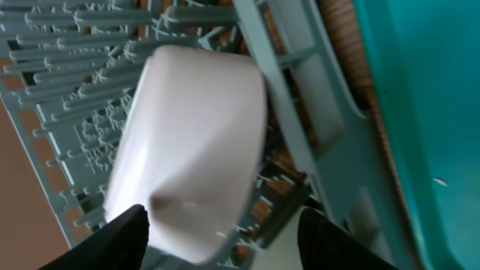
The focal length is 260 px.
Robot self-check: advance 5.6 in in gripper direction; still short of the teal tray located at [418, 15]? nope
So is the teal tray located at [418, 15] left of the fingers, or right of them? right
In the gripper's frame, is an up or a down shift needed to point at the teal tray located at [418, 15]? up
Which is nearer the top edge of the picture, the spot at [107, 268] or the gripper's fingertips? the gripper's fingertips
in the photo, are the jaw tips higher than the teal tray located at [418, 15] nope
